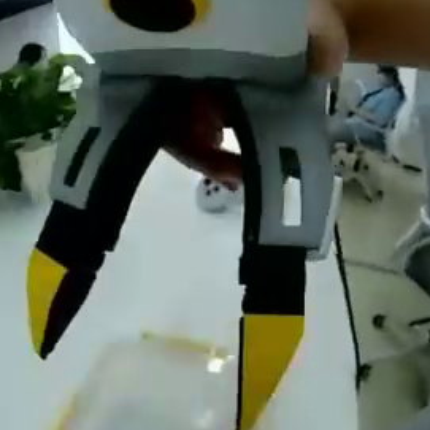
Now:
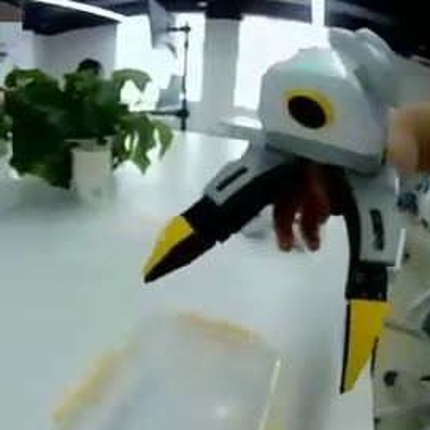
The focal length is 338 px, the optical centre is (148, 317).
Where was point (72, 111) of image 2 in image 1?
[9, 111]
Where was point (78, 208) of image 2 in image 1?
[33, 210]
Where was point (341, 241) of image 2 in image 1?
hidden
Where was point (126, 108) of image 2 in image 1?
[67, 96]
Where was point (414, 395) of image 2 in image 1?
[405, 340]
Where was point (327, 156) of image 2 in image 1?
moved
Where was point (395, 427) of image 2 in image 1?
[391, 374]
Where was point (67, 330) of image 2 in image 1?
[33, 360]
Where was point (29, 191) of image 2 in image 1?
out of view
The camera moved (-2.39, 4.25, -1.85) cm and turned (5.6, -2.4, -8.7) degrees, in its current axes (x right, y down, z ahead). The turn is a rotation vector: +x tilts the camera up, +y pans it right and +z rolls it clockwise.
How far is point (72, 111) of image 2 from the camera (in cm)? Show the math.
Same point in image 1: (9, 111)
Lens distortion: too large to triangulate
Estimated depth ≈ 51.4 cm
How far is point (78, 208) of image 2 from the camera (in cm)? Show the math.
Same point in image 1: (33, 210)
Lens distortion: too large to triangulate
Estimated depth ≈ 60.1 cm
